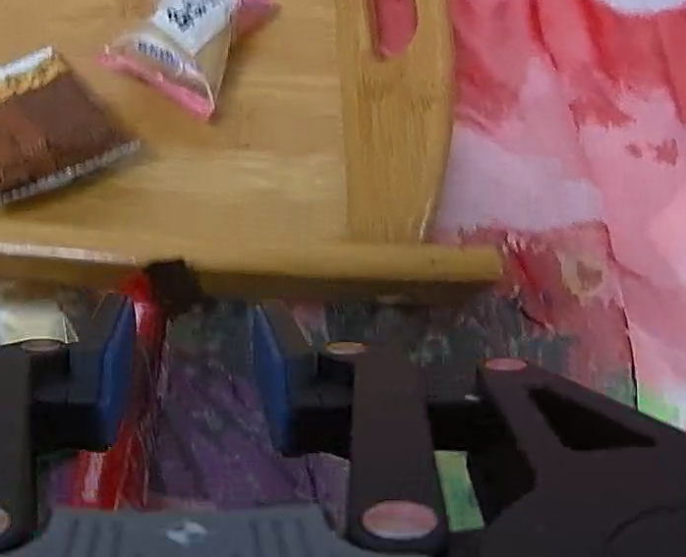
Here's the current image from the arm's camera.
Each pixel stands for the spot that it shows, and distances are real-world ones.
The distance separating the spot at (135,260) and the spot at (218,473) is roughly 6.6cm.
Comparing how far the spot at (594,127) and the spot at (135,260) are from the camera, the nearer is the spot at (135,260).
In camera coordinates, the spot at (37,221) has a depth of 21.9cm.
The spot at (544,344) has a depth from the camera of 23.8cm.
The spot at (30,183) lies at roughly 20.8cm from the camera.
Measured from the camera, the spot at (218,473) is 20.6cm away.
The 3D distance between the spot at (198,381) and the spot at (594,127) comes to 18.5cm.
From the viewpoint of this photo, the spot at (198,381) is 21.6cm away.
